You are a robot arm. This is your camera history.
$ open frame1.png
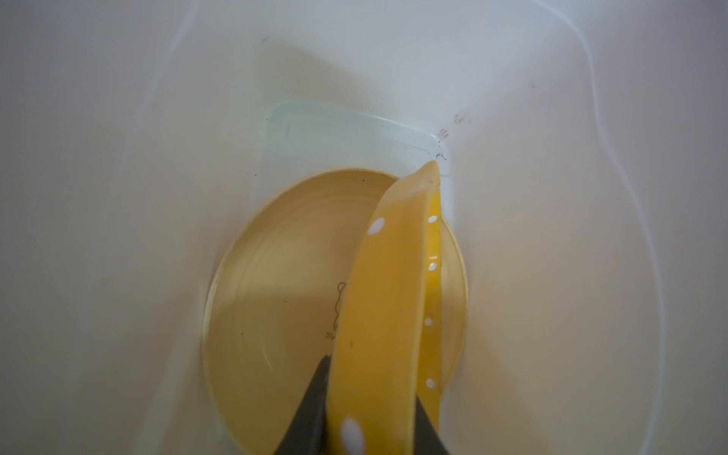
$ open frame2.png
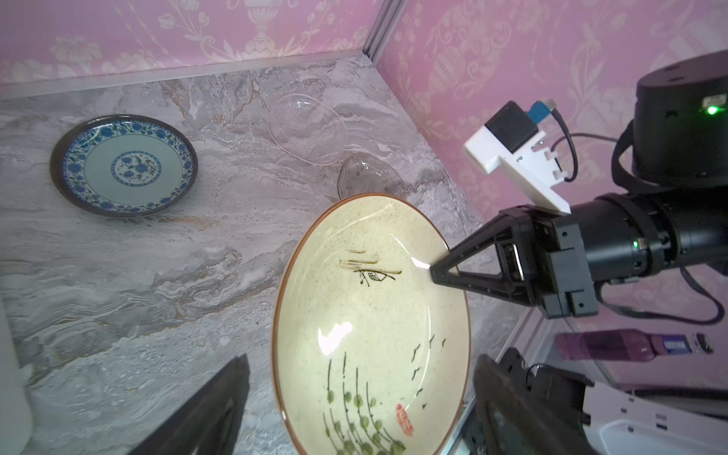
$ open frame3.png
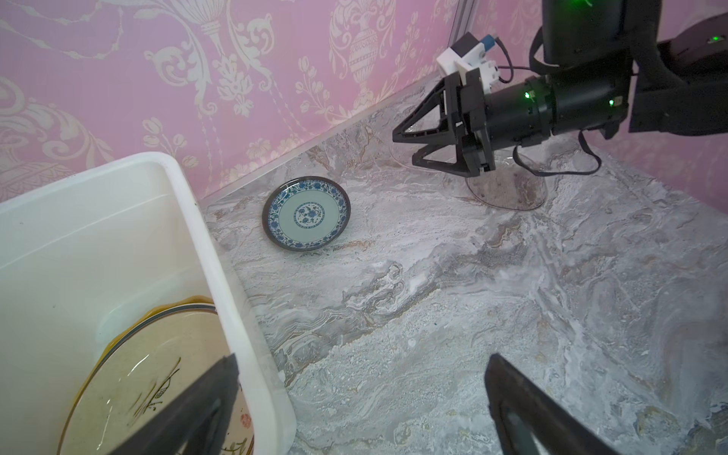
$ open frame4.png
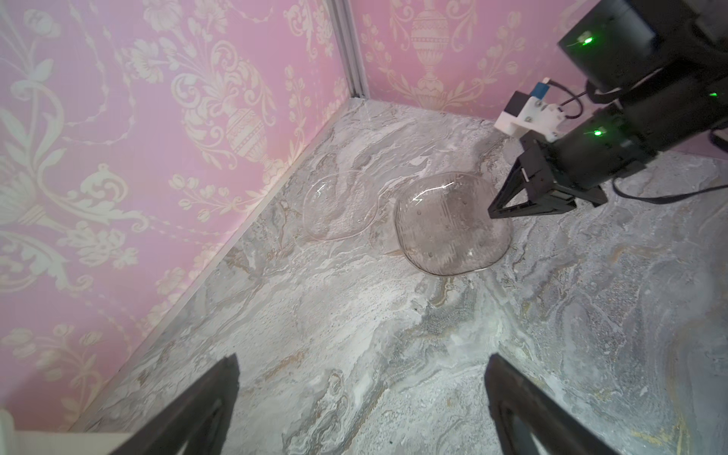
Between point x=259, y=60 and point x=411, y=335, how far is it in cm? 50.7 cm
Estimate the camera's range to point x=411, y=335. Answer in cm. 34.5 cm
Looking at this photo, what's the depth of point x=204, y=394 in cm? 7.7 cm
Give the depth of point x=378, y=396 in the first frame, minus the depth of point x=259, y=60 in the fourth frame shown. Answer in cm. -40.8 cm
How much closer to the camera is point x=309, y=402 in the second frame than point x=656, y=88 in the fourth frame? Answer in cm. 4.2 cm
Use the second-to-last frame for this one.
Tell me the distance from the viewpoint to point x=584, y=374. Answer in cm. 32.2 cm
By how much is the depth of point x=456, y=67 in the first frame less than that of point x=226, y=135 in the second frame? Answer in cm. 24.8 cm
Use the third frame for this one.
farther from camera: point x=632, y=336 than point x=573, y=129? yes
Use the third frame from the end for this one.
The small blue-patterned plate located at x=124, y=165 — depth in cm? 35.1 cm
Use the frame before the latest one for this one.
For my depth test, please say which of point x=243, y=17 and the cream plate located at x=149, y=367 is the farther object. point x=243, y=17
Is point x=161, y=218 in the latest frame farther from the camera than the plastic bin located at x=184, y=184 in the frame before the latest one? yes
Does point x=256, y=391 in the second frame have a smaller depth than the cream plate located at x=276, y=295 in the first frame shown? no
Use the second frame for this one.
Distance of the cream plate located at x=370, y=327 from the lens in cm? 19.7 cm
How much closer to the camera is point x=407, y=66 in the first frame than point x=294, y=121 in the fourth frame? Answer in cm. 39.1 cm
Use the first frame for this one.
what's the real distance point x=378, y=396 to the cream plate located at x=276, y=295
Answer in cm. 13.3 cm
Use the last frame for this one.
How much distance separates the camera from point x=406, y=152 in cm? 51.9 cm
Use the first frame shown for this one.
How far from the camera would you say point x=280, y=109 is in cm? 21.7 cm
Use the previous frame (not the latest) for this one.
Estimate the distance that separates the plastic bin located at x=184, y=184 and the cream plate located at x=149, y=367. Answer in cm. 18.8 cm
